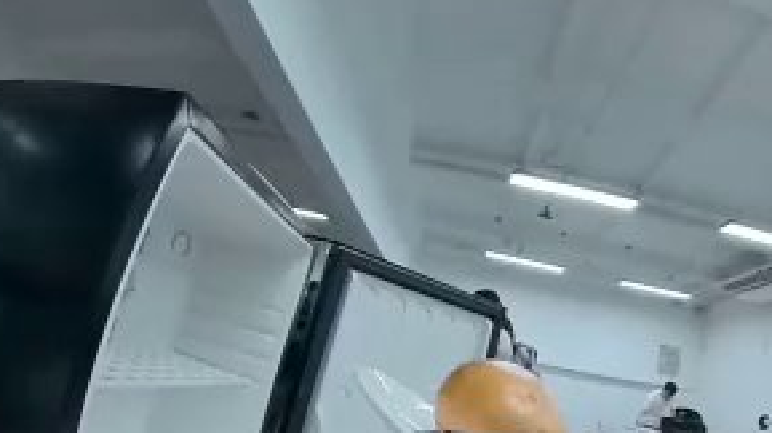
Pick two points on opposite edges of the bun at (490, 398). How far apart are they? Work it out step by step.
Actual size ≈ 6.7 cm
Edge pixels: (439, 392), (556, 407)
Apparent size = √((556 − 439)² + (407 − 392)²) = 118 px
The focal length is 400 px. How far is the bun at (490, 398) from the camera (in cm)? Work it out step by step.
Distance = focal length × actual size ÷ apparent size = 400 × 6.7 ÷ 118 = 22.7 cm
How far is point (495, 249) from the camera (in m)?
5.814
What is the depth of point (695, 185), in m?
4.028
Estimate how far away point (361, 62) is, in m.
2.650
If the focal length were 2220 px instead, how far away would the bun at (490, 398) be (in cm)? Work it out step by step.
Distance = focal length × actual size ÷ apparent size = 2220 × 6.7 ÷ 118 = 126.1 cm
